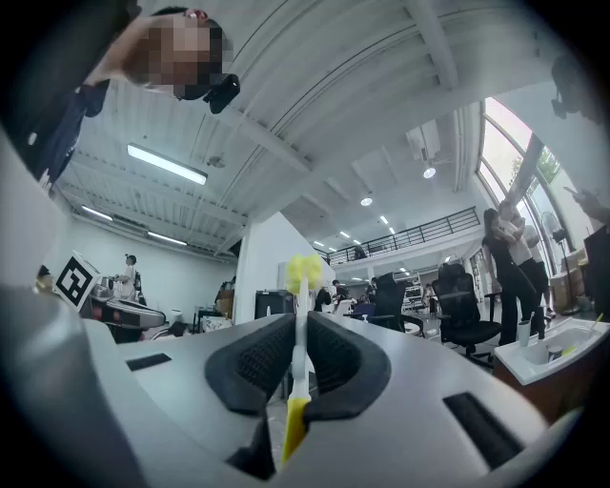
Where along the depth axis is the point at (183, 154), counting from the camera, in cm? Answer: It's 145.4 centimeters away.
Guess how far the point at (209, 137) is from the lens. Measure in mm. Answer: Roughly 1323 millimeters from the viewpoint.
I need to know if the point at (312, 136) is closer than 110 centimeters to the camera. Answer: No
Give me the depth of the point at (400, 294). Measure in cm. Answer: It's roughly 128.0 centimeters from the lens.
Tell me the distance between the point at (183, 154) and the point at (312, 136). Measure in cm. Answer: Roughly 175.3 centimeters in a straight line.
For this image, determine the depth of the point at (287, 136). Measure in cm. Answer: 144.8 centimeters from the camera.
